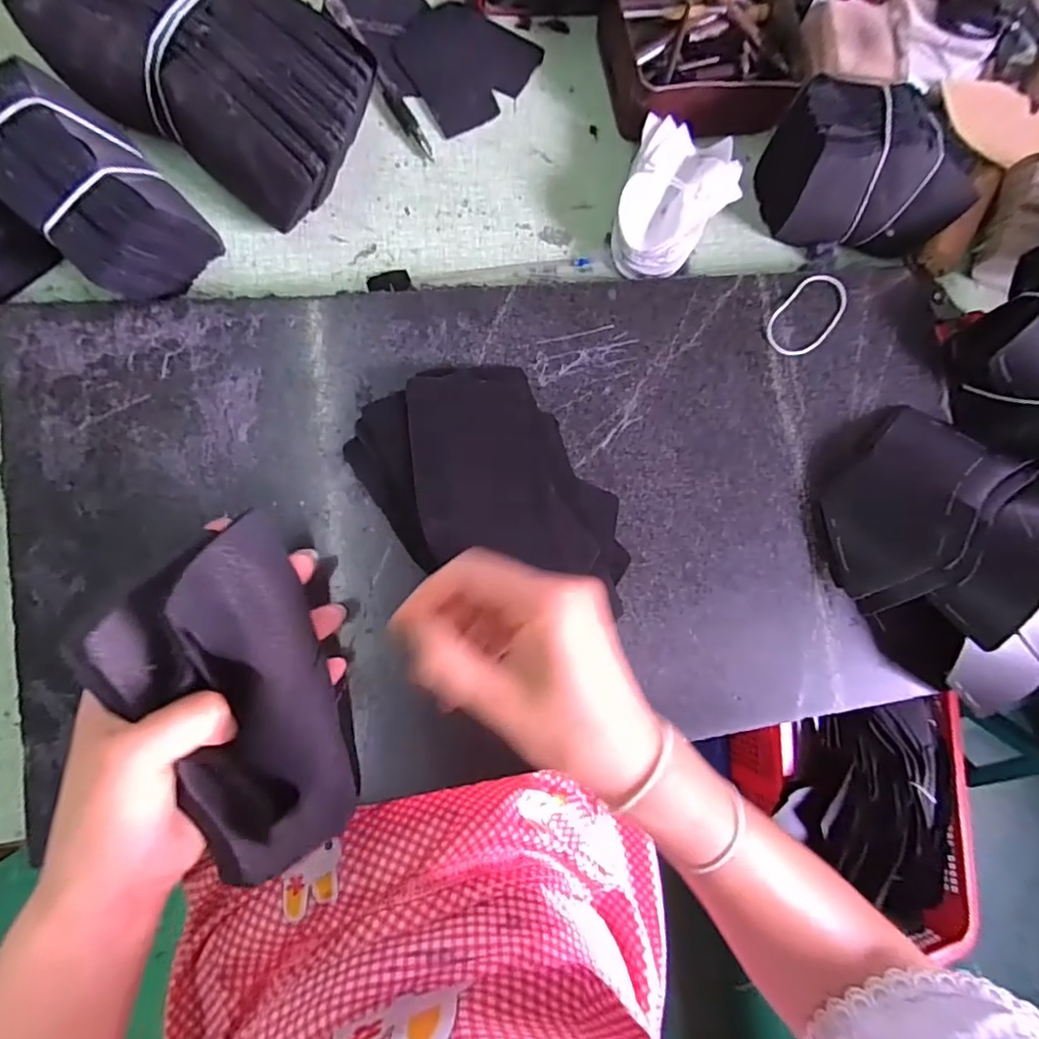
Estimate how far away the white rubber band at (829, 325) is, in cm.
39.7
